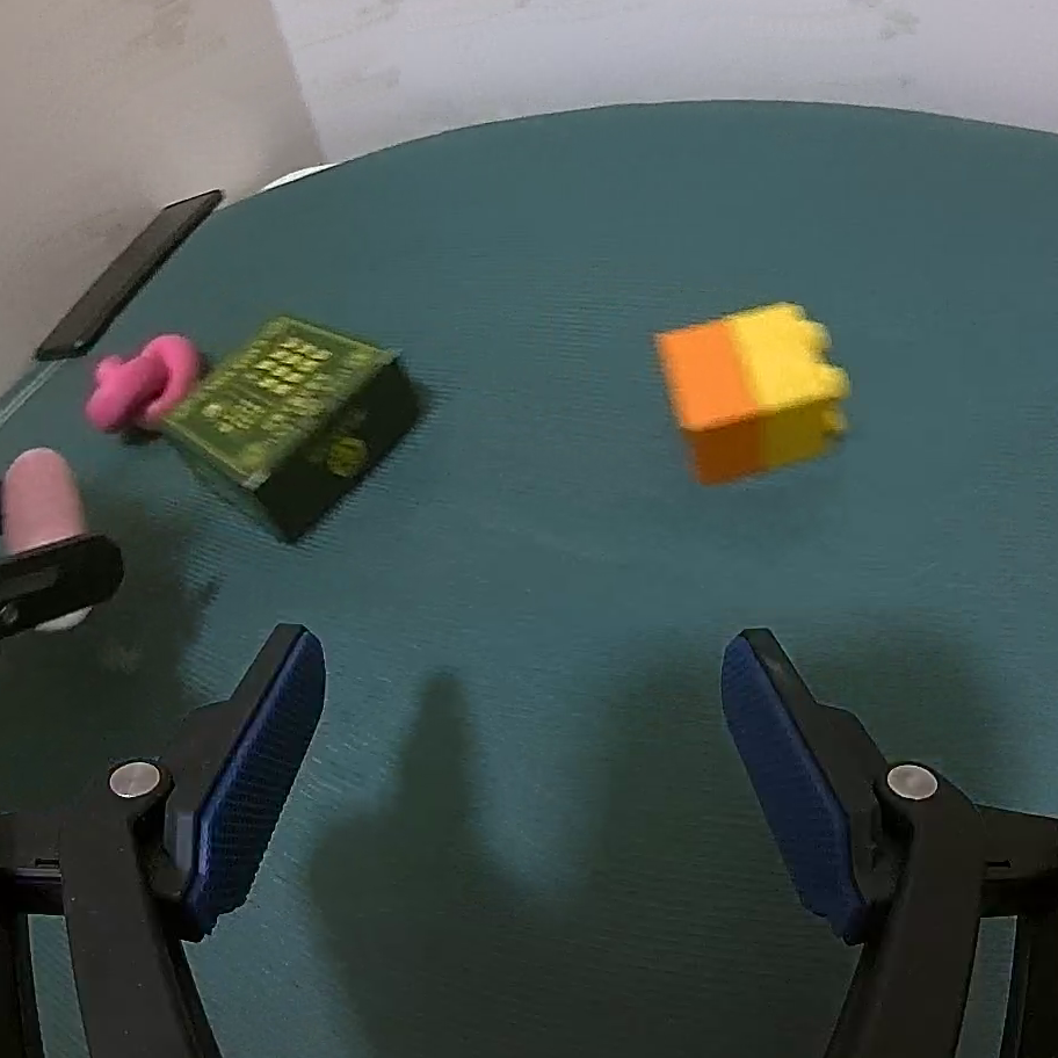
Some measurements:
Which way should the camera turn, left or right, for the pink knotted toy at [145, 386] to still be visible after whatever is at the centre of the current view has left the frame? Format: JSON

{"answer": "left"}

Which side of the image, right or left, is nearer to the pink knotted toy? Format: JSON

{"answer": "left"}

